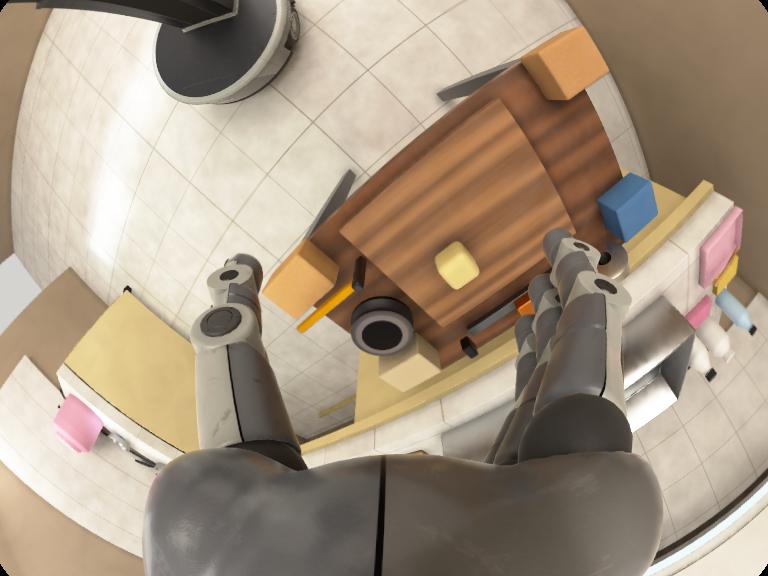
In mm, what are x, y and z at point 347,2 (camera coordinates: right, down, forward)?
(-148, -1157, 733)

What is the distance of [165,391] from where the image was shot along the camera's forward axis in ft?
4.459

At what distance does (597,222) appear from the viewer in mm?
409

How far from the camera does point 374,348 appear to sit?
51.3cm

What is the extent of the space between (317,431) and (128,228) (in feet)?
7.604

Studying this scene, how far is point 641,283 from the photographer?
487 mm

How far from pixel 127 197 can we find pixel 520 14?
2250 mm

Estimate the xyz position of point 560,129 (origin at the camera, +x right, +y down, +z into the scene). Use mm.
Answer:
(267, -240, 327)

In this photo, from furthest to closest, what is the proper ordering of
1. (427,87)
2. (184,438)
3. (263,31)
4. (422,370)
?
(184,438) > (427,87) > (263,31) > (422,370)

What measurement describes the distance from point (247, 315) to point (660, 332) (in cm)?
75.9

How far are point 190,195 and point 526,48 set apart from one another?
1.754m

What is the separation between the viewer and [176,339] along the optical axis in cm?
163.3

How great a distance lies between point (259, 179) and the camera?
117.2 cm

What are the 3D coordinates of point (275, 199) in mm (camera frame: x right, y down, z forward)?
(-510, -416, 1231)

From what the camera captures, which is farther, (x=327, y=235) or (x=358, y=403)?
(x=358, y=403)

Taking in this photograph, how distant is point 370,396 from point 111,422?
5.147 ft

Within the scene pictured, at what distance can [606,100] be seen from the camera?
88.8 cm

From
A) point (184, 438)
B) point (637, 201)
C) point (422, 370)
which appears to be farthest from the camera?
point (184, 438)

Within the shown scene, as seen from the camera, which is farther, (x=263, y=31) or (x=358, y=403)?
(x=358, y=403)

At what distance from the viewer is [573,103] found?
300 mm

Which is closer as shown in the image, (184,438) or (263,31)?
(263,31)

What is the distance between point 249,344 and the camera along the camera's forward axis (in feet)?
0.303

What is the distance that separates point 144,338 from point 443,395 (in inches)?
74.68
